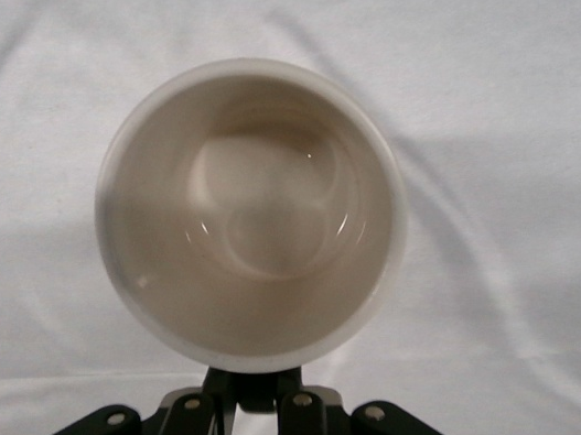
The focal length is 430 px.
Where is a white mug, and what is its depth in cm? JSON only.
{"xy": [250, 206], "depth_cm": 19.9}
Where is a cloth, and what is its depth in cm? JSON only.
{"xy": [487, 55], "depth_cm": 29.0}
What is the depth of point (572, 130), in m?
0.29
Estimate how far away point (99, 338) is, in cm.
33.2
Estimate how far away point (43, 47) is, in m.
0.32
